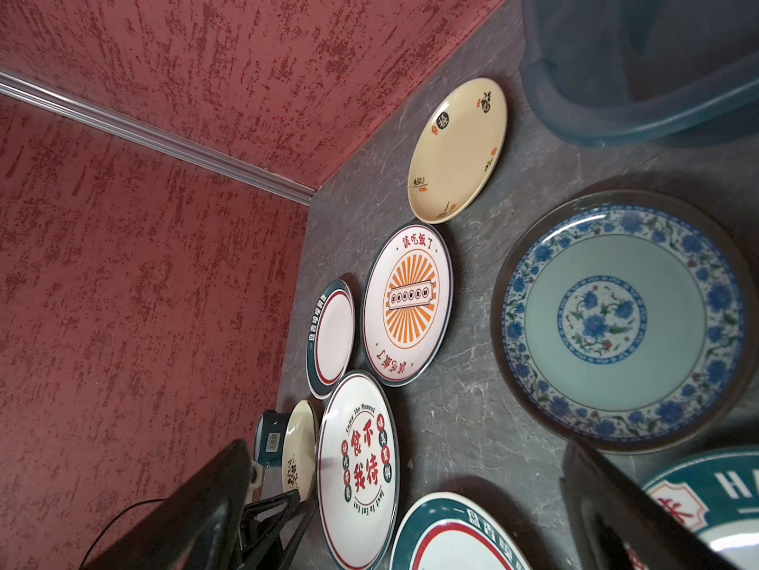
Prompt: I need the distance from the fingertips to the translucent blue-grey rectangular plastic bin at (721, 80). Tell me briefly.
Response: About 167 millimeters from the translucent blue-grey rectangular plastic bin.

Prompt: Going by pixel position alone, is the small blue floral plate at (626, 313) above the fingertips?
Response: Yes.

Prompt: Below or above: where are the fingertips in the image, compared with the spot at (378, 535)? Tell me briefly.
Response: The fingertips appear above the spot at (378, 535) in the image.

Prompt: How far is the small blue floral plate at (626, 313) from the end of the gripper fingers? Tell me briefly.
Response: Distance is 176 millimeters.

